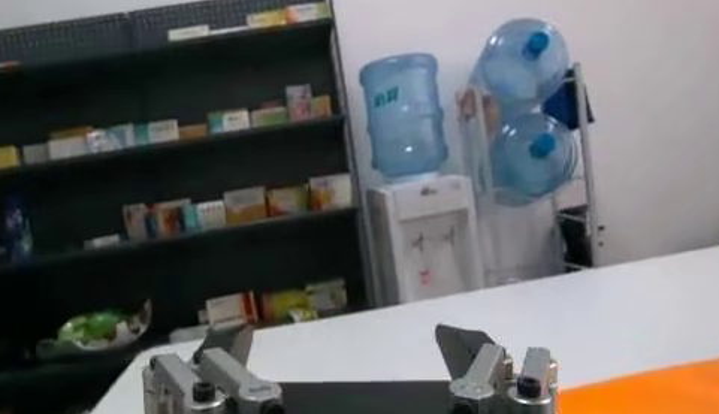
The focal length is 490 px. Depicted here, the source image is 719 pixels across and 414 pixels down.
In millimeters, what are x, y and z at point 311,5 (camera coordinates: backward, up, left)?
(-1721, 703, 170)

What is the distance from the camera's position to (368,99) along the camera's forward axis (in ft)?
5.46

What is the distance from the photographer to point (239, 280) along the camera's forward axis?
187.4cm

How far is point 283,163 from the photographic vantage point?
1875mm

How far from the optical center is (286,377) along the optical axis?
511 millimetres

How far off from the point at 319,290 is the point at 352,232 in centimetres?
25.9

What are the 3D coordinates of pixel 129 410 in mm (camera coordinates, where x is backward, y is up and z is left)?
(-481, -208, 236)

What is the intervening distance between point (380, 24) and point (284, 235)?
89.1cm

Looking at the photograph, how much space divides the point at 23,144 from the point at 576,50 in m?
2.17

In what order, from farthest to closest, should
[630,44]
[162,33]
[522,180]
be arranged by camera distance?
[630,44] → [162,33] → [522,180]

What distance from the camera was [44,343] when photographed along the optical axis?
1.62 metres

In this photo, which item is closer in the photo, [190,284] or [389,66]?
[389,66]

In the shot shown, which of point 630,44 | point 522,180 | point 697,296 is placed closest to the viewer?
point 697,296

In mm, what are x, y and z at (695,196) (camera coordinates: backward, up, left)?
(-2168, 43, -1425)

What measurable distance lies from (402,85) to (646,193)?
48.64 inches

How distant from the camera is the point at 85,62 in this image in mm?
1552

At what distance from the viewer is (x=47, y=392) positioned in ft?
5.98

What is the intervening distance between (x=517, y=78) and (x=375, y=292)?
883mm

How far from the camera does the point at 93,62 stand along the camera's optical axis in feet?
5.13

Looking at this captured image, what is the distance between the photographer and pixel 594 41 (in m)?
2.04

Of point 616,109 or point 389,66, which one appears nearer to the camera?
point 389,66

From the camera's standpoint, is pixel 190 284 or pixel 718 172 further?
pixel 718 172

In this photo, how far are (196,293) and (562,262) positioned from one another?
1472 mm
